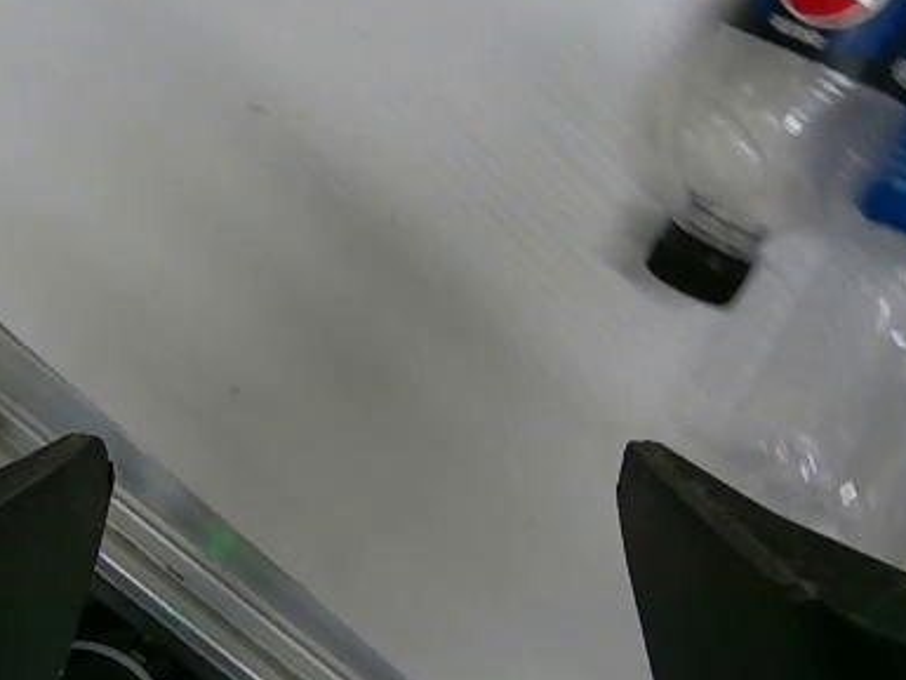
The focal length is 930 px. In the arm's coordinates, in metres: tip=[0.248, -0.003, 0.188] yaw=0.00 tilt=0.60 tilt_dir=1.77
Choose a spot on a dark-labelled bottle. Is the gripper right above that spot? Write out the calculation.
Dark-labelled bottle: at (834, 5)
Going straight down, the gripper lands at: (449, 253)
Gap right in the picture ≈ 0.098 m
Gap up in the picture ≈ 0.076 m
Picture right, in the arm's axes = (cos(yaw), sin(yaw)) = (cos(0.00), sin(0.00)) = (1.000, 0.000)
Picture up, in the arm's axes = (-sin(yaw), cos(yaw)) = (0.000, 1.000)
Move = gap right · picture right + gap up · picture up = 0.098 · (1.000, 0.000) + 0.076 · (0.000, 1.000) = (0.098, 0.076) m
Target = tip + move = (0.248, -0.003) + (0.098, 0.076) = (0.346, 0.073) m
Length of the move = √(0.098² + 0.076²) = 0.124 m
Lined up (within 0.02 m)? 0.124 ≥ 0.02, so no
